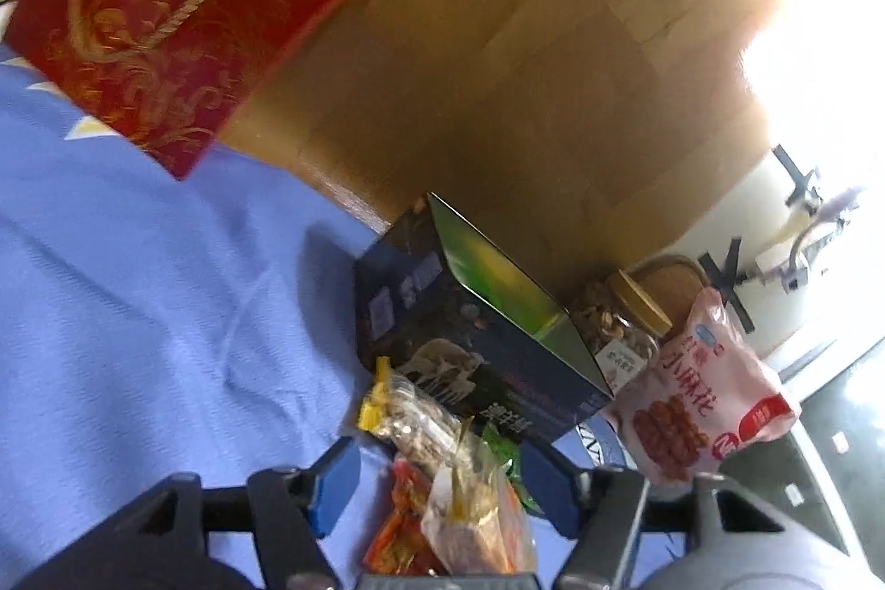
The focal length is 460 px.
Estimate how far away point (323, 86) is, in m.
0.333
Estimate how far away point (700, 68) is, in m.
0.331
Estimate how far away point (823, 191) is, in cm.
44.7
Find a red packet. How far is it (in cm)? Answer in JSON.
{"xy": [157, 33], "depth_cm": 17.9}
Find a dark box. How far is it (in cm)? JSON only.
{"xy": [454, 313], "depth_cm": 26.6}
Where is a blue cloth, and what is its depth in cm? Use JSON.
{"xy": [133, 325], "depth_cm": 16.4}
